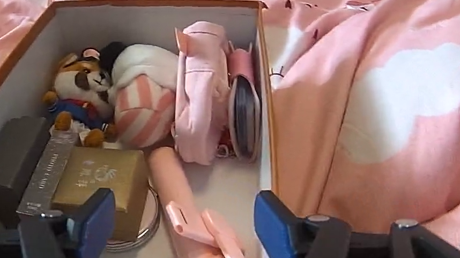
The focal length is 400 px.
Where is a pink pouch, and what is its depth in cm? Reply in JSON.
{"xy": [203, 69], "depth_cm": 33.7}
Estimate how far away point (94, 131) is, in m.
0.34
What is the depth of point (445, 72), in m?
0.27
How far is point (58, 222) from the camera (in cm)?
9.7
